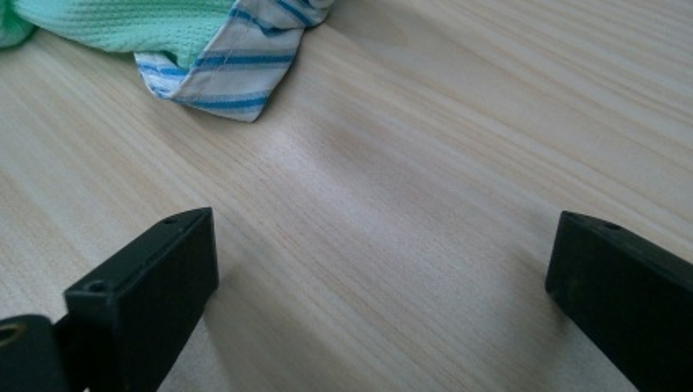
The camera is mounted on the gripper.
pixel x=634, y=102 observed depth ... 5.0 inches
pixel x=512, y=226–pixel x=308, y=17 distance ... 4.2 inches
lens-to-pixel x=512, y=226 distance ... 4.1 inches
depth gap pixel x=308, y=17 vs pixel x=618, y=187 ... 1.0 inches
sensor-to-pixel x=535, y=271 distance ... 3.9 inches
lens-to-pixel x=471, y=162 distance ... 4.5 inches
